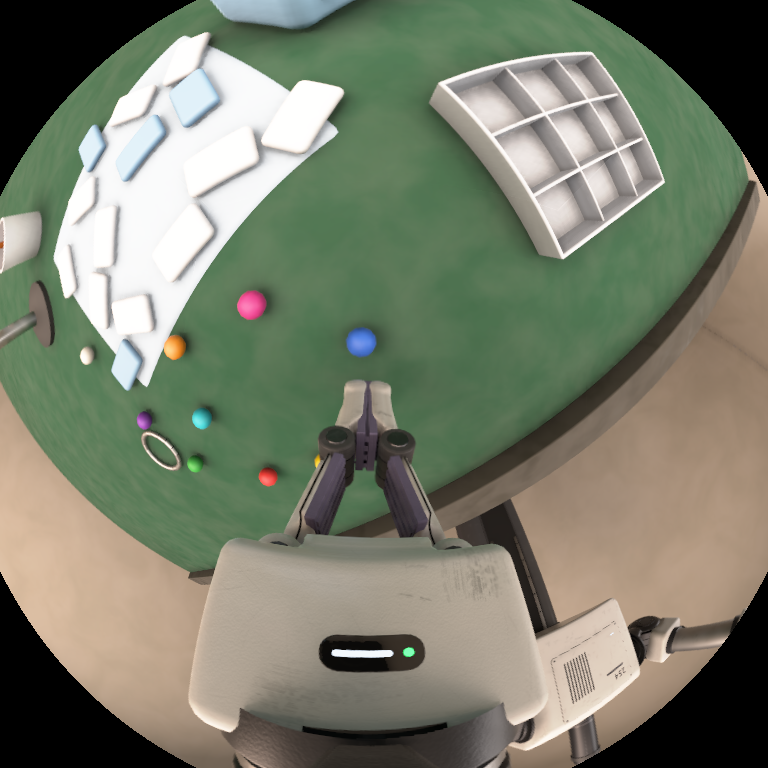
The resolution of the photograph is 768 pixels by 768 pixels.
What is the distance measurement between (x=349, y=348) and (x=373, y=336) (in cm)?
1.6

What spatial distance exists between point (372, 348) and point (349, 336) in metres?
0.015

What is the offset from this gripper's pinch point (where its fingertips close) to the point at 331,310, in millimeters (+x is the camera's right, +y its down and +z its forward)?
(-22, -60, 14)

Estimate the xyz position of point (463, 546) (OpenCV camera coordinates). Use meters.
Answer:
(0.023, 0.047, 0.061)

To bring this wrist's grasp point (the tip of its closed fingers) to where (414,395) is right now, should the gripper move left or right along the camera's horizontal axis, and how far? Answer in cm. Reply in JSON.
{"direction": "right", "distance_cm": 3.1}

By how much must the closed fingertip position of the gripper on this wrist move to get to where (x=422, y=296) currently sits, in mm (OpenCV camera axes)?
(32, -68, 12)

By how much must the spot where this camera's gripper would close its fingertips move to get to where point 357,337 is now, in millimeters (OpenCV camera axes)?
(-6, -41, 7)

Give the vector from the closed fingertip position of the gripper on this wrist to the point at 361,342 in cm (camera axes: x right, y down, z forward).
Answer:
(-0.3, -3.9, 0.7)

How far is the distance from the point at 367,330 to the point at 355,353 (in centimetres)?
1.5

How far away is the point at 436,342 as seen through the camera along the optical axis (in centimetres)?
16.3

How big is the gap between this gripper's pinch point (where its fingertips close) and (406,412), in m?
0.062

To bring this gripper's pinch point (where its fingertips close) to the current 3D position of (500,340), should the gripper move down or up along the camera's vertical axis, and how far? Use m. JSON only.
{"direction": "up", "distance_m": 0.045}

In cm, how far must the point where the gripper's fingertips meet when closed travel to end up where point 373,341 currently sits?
4.1

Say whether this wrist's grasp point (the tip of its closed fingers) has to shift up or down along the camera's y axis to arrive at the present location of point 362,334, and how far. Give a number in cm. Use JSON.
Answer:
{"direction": "up", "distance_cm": 4.3}

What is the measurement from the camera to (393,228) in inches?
4.96

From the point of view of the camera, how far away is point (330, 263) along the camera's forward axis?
0.441ft

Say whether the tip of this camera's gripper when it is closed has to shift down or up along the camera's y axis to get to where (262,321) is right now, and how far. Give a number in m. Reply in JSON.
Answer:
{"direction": "up", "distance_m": 0.055}

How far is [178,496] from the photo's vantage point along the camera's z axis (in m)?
0.254

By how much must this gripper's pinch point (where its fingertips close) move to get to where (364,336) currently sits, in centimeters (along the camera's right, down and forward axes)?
(-0.2, -4.2, 0.8)

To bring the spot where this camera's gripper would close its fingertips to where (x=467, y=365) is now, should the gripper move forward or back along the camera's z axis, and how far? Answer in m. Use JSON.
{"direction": "forward", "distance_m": 0.038}
